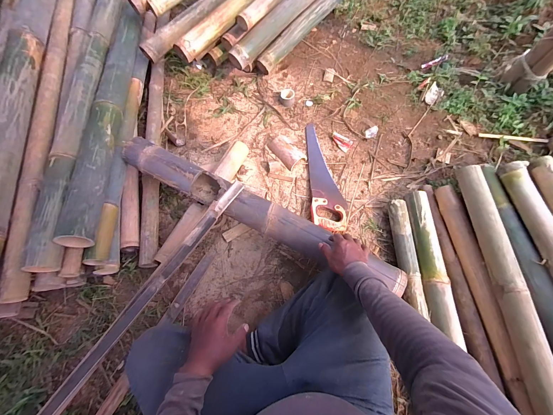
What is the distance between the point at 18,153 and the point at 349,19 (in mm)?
1495

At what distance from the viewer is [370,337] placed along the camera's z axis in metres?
0.541

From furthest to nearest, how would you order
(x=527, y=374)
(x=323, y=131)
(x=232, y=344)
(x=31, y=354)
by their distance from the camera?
(x=323, y=131)
(x=31, y=354)
(x=527, y=374)
(x=232, y=344)

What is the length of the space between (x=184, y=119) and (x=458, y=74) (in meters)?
1.205

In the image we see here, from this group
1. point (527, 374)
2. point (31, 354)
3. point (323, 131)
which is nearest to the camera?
point (527, 374)

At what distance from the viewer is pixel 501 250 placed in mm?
659

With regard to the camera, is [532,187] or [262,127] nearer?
[532,187]

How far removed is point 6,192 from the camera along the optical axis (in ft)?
2.077

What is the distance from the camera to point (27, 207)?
637mm

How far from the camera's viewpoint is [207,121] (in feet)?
3.506

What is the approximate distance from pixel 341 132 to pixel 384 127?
0.179 meters

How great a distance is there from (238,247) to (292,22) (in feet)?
3.202

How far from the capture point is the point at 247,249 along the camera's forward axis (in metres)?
0.819

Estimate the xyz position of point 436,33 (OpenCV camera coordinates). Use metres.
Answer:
(0.779, -0.846, 1.220)

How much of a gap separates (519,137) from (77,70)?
159.3cm

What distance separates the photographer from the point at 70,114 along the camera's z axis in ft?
2.451

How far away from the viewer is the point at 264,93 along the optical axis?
1.114 m

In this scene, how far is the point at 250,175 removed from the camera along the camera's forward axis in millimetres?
939

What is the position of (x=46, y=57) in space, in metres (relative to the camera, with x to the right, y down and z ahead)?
(-0.806, -0.523, 0.876)

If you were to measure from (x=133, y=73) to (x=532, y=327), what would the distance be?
4.851ft

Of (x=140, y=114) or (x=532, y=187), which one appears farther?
(x=140, y=114)

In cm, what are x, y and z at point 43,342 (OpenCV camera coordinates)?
(-65.4, 37.9, 70.3)

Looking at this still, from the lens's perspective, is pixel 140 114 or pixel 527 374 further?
pixel 140 114
